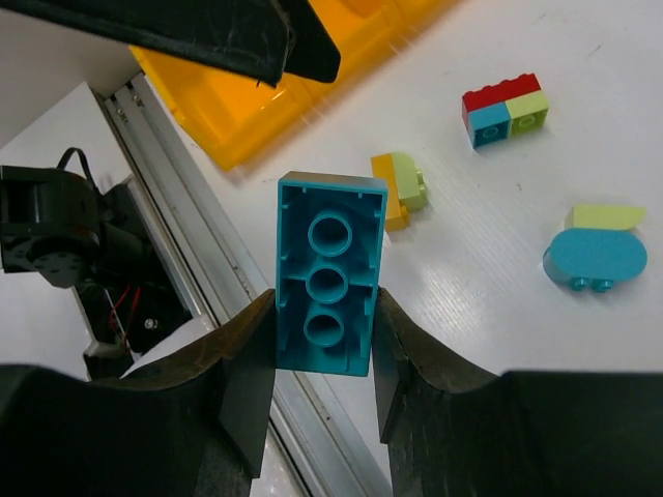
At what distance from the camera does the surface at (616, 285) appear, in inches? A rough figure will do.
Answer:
The depth is 12 in.
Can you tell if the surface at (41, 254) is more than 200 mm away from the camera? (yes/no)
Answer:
yes
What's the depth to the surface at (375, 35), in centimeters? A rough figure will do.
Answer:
41 cm from the camera.
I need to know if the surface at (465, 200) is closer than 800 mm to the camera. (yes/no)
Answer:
yes
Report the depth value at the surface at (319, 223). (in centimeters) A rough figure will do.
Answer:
13 cm from the camera.
